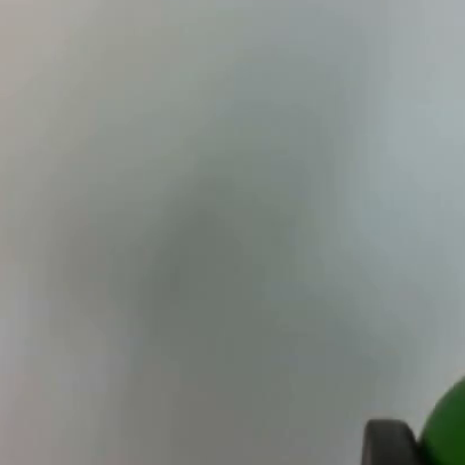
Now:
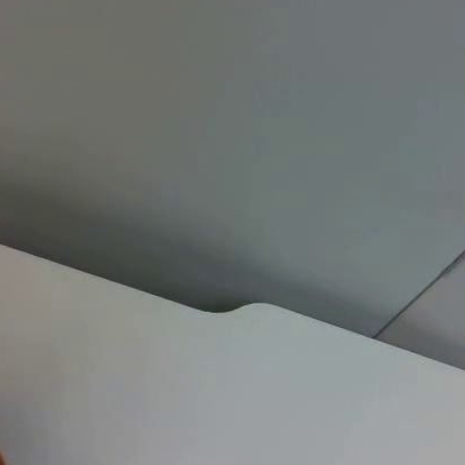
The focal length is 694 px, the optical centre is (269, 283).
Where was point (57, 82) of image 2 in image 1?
out of view
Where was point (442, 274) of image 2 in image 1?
out of view
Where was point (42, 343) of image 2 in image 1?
[230, 154]
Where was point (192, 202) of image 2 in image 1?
out of view
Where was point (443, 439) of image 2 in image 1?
out of view
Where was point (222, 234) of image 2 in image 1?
out of view
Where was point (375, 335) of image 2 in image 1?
out of view
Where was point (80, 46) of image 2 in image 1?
out of view
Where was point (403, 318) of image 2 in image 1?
out of view
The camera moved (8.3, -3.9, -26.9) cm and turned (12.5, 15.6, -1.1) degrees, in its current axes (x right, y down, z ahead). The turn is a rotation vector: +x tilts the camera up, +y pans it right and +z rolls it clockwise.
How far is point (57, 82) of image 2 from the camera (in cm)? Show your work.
Same point in image 1: out of view, so can't triangulate
Depth ≈ 50.8 cm
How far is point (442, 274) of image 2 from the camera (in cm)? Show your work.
Same point in image 1: out of view, so can't triangulate
Depth ≈ 60.9 cm
